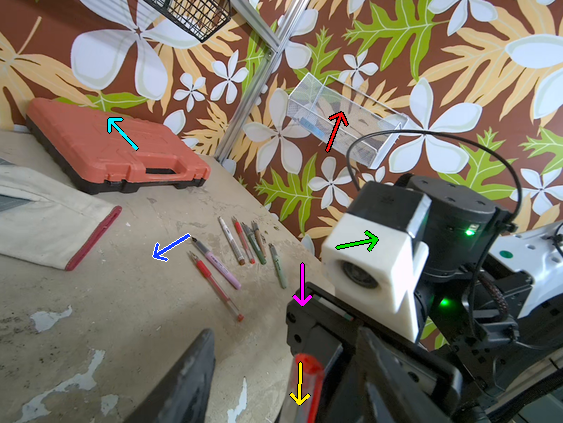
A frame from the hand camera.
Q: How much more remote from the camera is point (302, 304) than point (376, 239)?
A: Around 6 cm
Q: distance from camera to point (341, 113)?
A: Around 68 cm
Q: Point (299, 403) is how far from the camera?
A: Around 8 cm
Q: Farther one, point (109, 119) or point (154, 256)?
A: Point (109, 119)
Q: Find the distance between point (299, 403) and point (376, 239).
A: Around 6 cm
